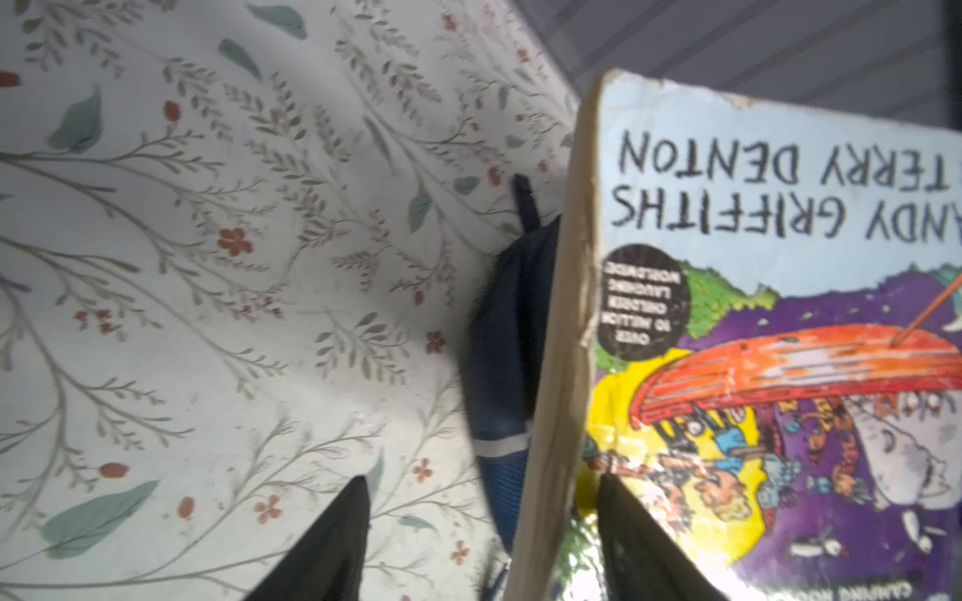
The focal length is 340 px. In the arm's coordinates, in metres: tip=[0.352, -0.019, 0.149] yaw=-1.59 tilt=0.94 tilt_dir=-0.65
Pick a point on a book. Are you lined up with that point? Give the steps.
Book: at (753, 364)
Spot straight below the gripper: (334, 441)
Error right in the picture ≈ 0.054 m
Error up in the picture ≈ 0.032 m
Picture right, in the arm's axes = (cos(yaw), sin(yaw)) = (cos(-1.59), sin(-1.59)) = (-0.019, -1.000)
Picture up, in the arm's axes = (-sin(yaw), cos(yaw)) = (1.000, -0.019)
Move = error right × picture right + error up × picture up = 0.054 × (-0.019, -1.000) + 0.032 × (1.000, -0.019) = (0.031, -0.055) m
New position = tip + move = (0.352, -0.019) + (0.031, -0.055) = (0.383, -0.074) m
Distance to move = √(0.031² + (-0.055)²) = 0.063 m
Lined up (within 0.02 m)? 0.063 ≥ 0.02, so no
